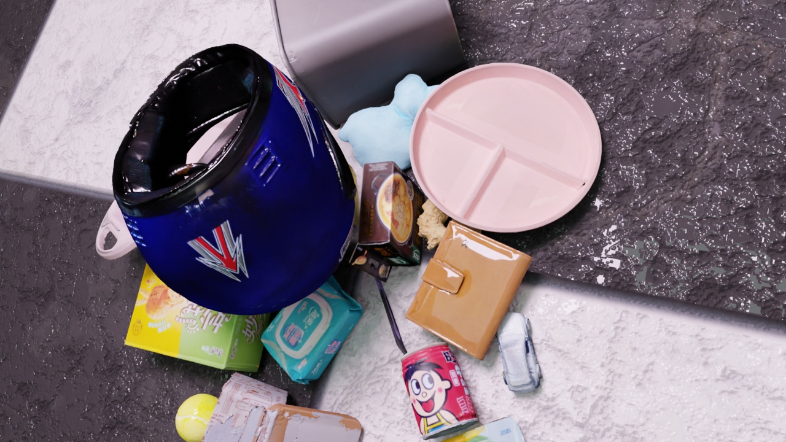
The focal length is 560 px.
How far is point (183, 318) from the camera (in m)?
0.776
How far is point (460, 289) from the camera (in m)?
0.641
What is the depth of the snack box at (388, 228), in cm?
70.7
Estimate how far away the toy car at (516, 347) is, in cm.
63.8
